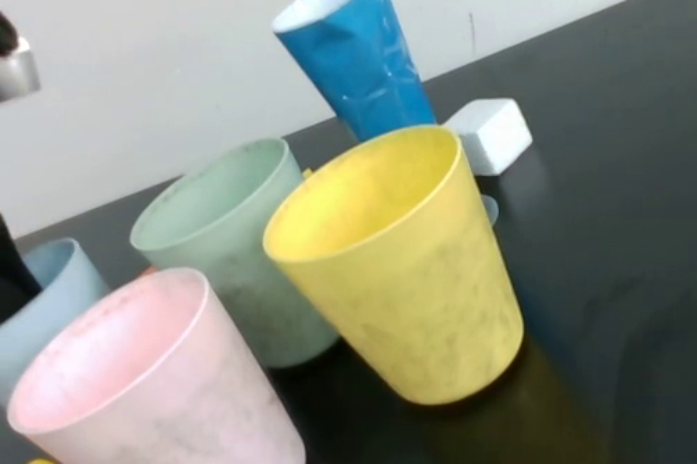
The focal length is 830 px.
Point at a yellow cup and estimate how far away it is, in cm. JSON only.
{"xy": [403, 279], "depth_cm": 26.9}
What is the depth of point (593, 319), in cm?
30.5
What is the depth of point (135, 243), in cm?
36.1
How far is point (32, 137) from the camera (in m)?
0.68
